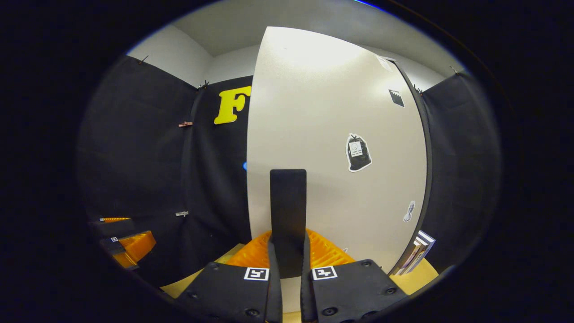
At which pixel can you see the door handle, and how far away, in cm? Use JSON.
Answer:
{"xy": [288, 211], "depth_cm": 10.2}

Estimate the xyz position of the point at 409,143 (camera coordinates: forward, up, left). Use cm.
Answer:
(12.2, 2.8, -14.4)

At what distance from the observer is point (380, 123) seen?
0.413 feet

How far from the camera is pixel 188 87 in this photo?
746 mm

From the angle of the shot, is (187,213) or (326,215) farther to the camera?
(187,213)

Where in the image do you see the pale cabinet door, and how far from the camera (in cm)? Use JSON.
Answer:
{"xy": [332, 148], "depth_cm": 12.8}

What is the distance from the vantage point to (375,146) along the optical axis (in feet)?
0.412

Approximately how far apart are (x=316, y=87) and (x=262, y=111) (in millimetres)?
66

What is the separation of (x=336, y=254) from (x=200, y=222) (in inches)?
37.41

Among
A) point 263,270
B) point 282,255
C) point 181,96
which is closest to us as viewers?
point 263,270

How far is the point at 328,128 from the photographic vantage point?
128mm

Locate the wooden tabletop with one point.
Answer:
(415, 276)

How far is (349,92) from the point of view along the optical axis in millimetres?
129

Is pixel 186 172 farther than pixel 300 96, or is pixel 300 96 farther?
pixel 186 172

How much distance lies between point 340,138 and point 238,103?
0.843m

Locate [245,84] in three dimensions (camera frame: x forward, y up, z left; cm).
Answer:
(77.8, 59.7, 27.6)

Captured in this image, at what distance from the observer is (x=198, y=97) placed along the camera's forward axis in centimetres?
78.7

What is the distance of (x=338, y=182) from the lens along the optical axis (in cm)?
12.6

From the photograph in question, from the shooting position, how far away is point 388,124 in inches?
4.93

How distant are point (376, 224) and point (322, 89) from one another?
173 millimetres
